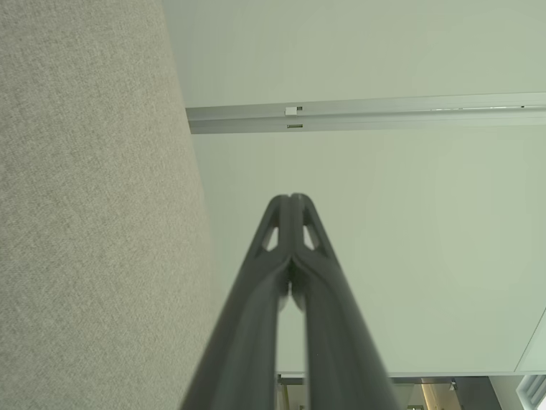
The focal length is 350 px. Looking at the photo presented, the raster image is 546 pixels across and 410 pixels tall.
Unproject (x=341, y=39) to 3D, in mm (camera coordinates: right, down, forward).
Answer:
(139, -328, 668)

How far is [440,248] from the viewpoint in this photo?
96.1 centimetres

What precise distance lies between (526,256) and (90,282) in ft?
3.635

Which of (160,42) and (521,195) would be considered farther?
(521,195)

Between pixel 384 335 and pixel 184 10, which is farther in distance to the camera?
pixel 384 335

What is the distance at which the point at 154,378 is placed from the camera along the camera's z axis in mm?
321

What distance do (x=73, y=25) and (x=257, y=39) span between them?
519mm

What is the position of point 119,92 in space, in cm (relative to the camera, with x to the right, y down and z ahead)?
(-11.7, -8.7, 26.5)

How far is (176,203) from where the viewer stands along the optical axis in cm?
37.9

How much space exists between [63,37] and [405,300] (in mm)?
1109

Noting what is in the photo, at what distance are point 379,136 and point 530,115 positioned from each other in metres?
0.314

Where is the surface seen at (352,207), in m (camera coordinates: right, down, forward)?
(0.211, 0.003, 0.901)

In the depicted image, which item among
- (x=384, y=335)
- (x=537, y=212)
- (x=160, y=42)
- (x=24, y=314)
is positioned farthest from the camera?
(x=384, y=335)

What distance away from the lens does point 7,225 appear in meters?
0.170

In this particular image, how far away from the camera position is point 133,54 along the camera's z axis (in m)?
0.287

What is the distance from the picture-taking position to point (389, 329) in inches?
46.22

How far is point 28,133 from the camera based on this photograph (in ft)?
0.592

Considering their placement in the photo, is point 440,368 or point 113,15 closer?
point 113,15

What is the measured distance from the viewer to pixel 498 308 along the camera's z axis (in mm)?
1083

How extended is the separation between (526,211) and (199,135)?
0.847 meters

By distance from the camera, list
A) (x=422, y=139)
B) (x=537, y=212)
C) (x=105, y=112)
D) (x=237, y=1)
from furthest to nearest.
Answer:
(x=537, y=212), (x=422, y=139), (x=237, y=1), (x=105, y=112)

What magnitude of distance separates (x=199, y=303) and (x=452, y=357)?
115.4 centimetres

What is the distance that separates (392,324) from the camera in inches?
45.65
